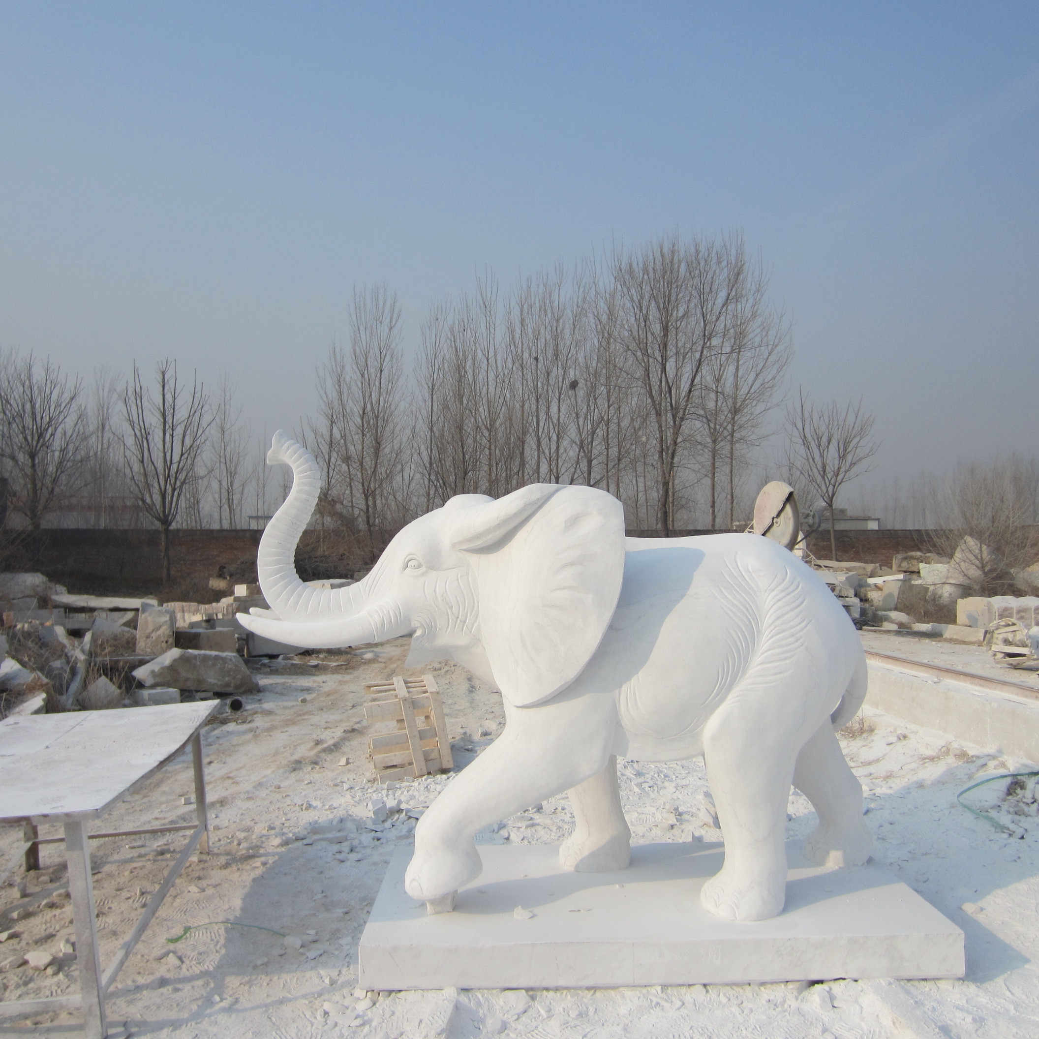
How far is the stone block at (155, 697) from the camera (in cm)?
667.6
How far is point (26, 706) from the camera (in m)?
5.30
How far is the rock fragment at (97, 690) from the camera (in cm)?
627.0
